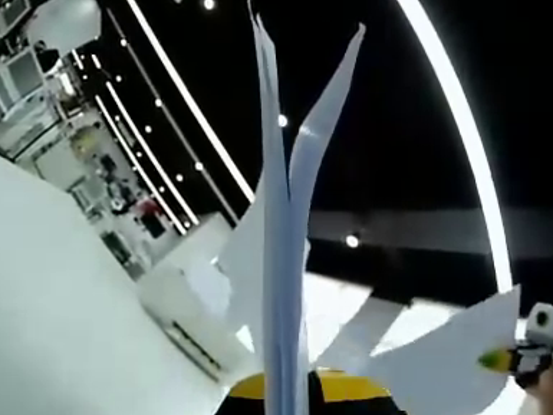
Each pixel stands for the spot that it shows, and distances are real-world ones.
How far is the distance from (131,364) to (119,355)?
20 mm

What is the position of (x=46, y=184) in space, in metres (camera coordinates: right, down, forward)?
(-0.525, -0.062, 0.543)

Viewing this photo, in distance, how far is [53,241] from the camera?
1.128ft

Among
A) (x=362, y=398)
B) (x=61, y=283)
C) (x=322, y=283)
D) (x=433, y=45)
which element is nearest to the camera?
(x=362, y=398)

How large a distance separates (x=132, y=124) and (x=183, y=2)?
3763 mm

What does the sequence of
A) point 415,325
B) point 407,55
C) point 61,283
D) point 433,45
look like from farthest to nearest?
point 415,325, point 407,55, point 433,45, point 61,283

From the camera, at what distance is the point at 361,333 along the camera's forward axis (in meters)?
3.32

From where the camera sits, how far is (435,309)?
301.0 centimetres

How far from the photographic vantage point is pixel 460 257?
2.75m

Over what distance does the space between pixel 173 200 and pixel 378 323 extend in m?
4.92

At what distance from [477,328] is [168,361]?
51.0 cm

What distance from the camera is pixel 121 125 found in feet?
19.87

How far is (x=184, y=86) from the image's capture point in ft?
13.05

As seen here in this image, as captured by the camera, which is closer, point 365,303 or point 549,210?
point 549,210

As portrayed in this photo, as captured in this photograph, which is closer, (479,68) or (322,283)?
(479,68)

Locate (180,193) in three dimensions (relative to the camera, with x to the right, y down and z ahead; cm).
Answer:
(-212.2, -33.3, 646.4)

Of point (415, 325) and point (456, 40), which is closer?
point (456, 40)

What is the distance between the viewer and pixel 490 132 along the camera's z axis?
1699 millimetres

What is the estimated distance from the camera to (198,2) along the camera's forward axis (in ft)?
9.46

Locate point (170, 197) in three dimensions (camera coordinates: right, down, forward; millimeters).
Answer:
(-2336, -241, 6389)

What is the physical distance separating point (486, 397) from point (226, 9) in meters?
3.54

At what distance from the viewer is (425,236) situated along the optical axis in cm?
279.3

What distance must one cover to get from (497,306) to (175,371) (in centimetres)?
52.2
